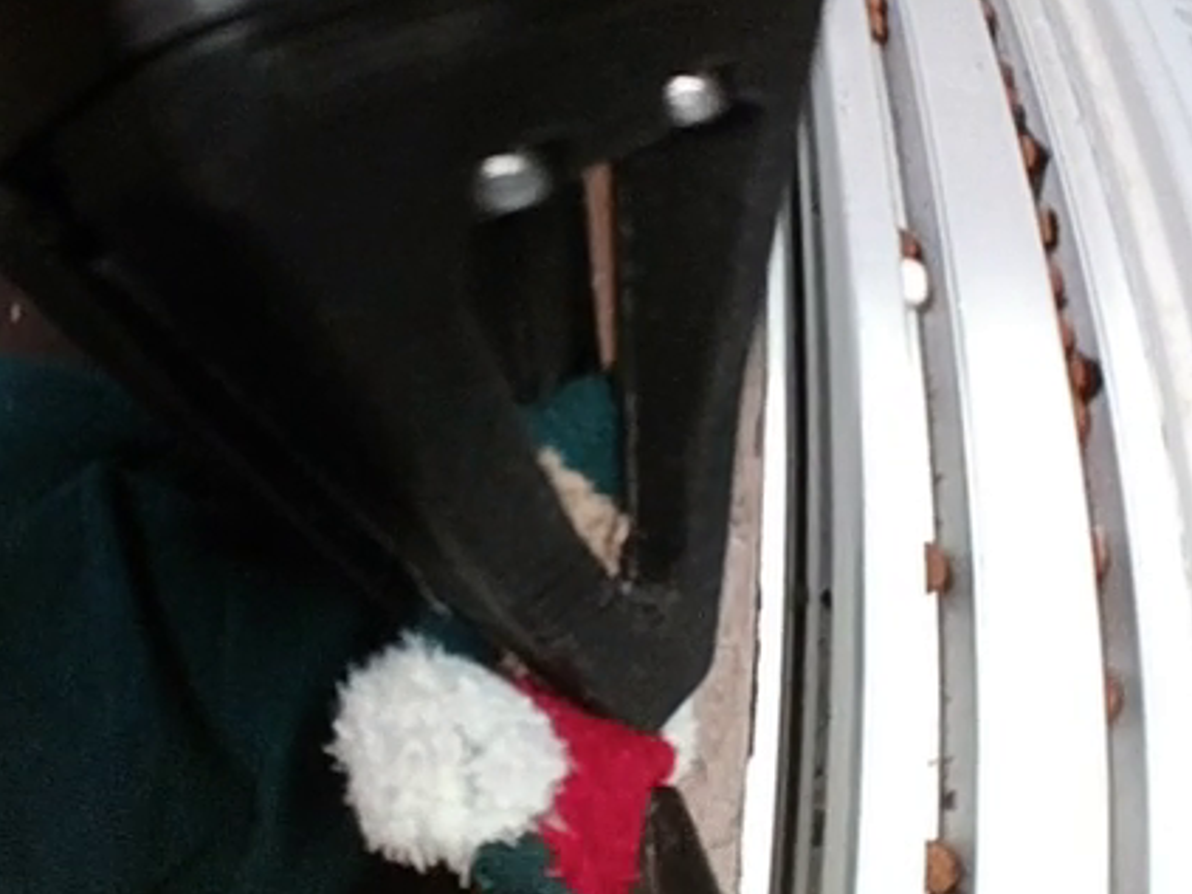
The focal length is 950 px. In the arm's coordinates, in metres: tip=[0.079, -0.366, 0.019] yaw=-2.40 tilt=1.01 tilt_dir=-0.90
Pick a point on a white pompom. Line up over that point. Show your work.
White pompom: pixel (455, 762)
Spot straight below the gripper: (563, 830)
Offset right in the image ≈ -0.013 m
Offset up in the image ≈ 0.002 m
Image right, in the arm's axes = (cos(yaw), sin(yaw)) = (cos(-2.40), sin(-2.40)) = (-0.737, -0.675)
Image up, in the arm's axes = (-sin(yaw), cos(yaw)) = (0.675, -0.737)
Move = offset right * image right + offset up * image up = -0.013 * (-0.737, -0.675) + 0.002 * (0.675, -0.737) = (0.011, 0.007) m
New position = tip + move = (0.079, -0.366) + (0.011, 0.007) = (0.090, -0.359) m
Length of the move = sqrt(0.011^2 + 0.007^2) = 0.013 m
Already lined up (within 0.02 m)? 0.013 < 0.02, so yes
